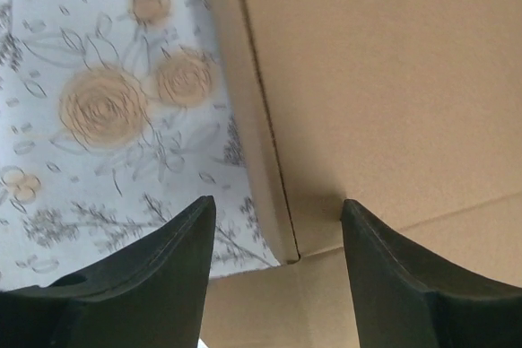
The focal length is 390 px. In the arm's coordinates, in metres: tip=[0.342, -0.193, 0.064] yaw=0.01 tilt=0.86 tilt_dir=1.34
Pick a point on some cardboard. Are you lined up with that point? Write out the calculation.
Cardboard: pixel (444, 64)
Going straight down, the gripper lands at: (276, 204)
Offset right in the picture ≈ 0.073 m
Offset up in the picture ≈ 0.059 m
Picture right, in the arm's axes = (cos(yaw), sin(yaw)) = (cos(0.01), sin(0.01)) = (1.000, 0.010)
Picture up, in the arm's axes = (-sin(yaw), cos(yaw)) = (-0.010, 1.000)
Move = offset right × picture right + offset up × picture up = 0.073 × (1.000, 0.010) + 0.059 × (-0.010, 1.000) = (0.072, 0.060) m
Target = tip + move = (0.342, -0.193) + (0.072, 0.060) = (0.414, -0.133) m
Distance to move = √(0.072² + 0.060²) = 0.094 m
Lined up (within 0.02 m)? 0.094 ≥ 0.02, so no
